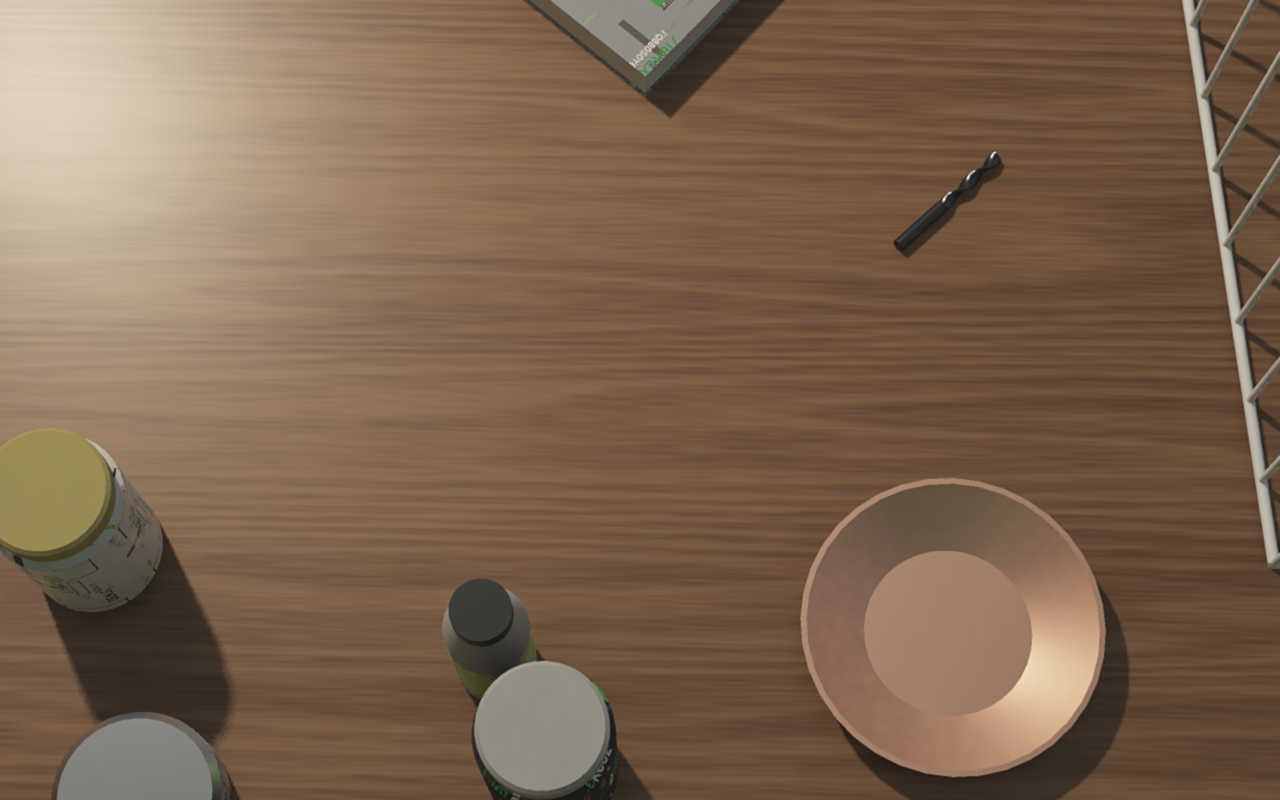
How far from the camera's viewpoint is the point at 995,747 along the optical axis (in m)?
1.133

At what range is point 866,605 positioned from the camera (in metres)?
1.169

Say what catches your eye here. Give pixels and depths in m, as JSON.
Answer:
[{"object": "jar", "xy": [546, 736], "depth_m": 1.025}]

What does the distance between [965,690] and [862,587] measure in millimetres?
75

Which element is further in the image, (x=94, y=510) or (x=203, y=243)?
(x=203, y=243)

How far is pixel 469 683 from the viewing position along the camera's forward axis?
3.690 feet

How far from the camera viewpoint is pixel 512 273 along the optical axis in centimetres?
123.2

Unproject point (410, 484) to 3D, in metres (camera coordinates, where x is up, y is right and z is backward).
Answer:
(-0.045, -0.123, -1.194)

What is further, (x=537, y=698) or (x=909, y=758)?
(x=909, y=758)

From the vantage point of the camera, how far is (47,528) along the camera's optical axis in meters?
1.068

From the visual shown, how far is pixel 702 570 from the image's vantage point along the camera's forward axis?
1179mm

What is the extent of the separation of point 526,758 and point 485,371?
0.869 feet

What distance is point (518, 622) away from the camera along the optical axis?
1070 millimetres

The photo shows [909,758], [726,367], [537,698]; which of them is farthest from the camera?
[726,367]

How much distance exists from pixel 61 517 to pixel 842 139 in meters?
0.478

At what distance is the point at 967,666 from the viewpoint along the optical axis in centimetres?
115.9

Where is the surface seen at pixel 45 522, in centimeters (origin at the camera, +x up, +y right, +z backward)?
(-5.9, -28.4, -106.9)

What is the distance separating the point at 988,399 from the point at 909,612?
0.419ft
